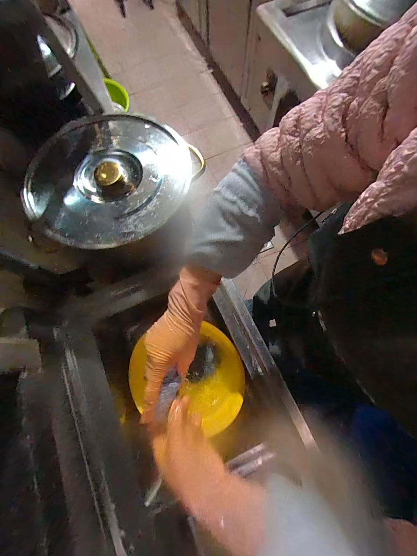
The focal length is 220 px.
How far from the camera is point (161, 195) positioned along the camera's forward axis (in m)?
0.469

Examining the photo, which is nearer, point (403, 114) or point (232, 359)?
point (403, 114)

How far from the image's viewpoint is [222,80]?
1.701 m

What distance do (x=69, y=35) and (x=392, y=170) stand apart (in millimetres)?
850

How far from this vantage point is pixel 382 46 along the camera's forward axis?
0.157 metres

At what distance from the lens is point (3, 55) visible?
42.6cm

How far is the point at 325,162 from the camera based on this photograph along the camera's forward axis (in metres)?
0.209

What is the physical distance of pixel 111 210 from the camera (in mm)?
460

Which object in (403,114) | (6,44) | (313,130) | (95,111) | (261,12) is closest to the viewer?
(403,114)

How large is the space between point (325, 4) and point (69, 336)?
5.680 feet

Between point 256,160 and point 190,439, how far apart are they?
384 millimetres

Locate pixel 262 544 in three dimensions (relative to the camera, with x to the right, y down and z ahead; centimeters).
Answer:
(5.7, 27.9, 23.0)

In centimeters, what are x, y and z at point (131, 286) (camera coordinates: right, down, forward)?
(-20.1, 2.2, 57.3)

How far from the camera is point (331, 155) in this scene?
0.667 ft

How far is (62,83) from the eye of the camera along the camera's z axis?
481mm

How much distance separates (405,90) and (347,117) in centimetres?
4.4

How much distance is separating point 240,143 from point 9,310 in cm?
204.7

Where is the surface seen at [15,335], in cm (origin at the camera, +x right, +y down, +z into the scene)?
(-42.1, 12.6, 47.8)

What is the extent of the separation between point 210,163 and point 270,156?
173.4 centimetres

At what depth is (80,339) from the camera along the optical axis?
0.566m

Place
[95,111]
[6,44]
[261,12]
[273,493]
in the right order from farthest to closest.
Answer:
[261,12]
[95,111]
[6,44]
[273,493]

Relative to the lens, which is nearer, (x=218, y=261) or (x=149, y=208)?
(x=218, y=261)

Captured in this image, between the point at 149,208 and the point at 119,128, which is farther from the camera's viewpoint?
the point at 119,128
